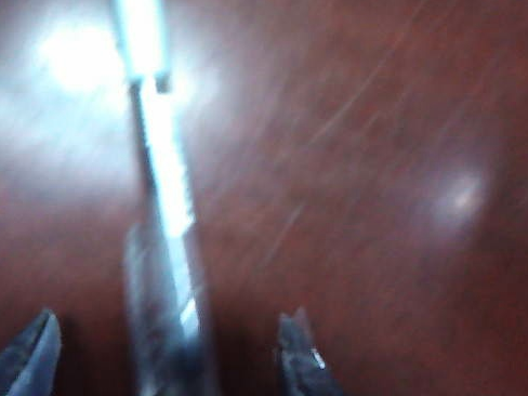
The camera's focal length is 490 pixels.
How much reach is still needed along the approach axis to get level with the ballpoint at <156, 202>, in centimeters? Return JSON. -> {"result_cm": 2.7}
